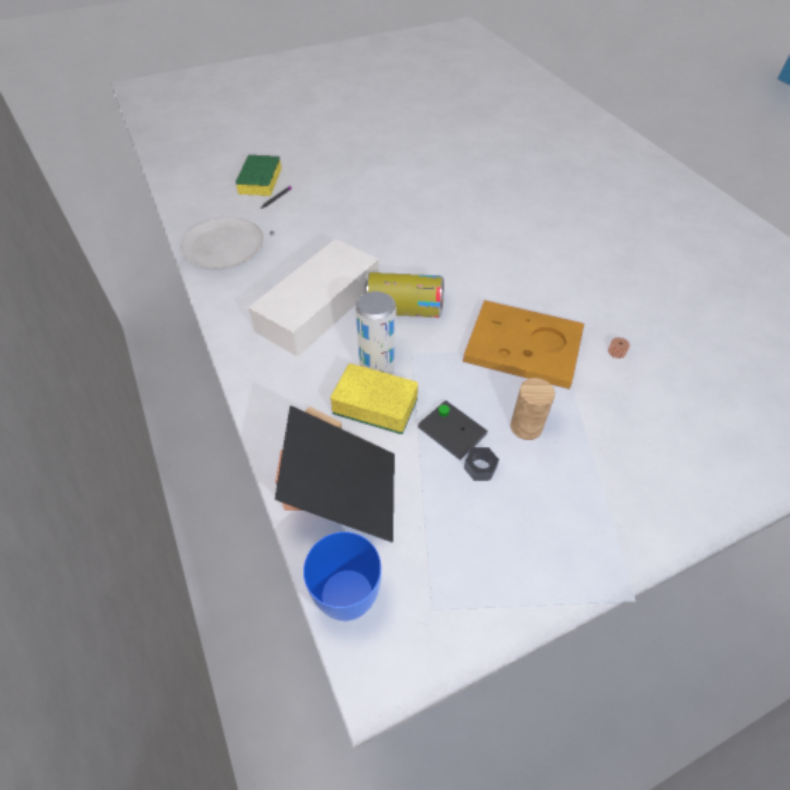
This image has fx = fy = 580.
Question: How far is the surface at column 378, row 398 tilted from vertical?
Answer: around 90 deg

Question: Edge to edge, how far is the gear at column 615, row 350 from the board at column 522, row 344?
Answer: around 4.3 cm

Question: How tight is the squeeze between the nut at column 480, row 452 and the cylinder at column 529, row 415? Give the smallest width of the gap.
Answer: around 5.2 cm

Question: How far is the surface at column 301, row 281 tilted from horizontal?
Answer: around 0 deg

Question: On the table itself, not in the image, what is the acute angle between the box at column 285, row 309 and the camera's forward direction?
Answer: around 36 deg

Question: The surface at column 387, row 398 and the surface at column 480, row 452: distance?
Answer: around 14.2 cm

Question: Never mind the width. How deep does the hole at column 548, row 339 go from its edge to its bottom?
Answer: around 0.9 cm

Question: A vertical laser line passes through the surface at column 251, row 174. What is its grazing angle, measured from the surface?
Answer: around 90 deg

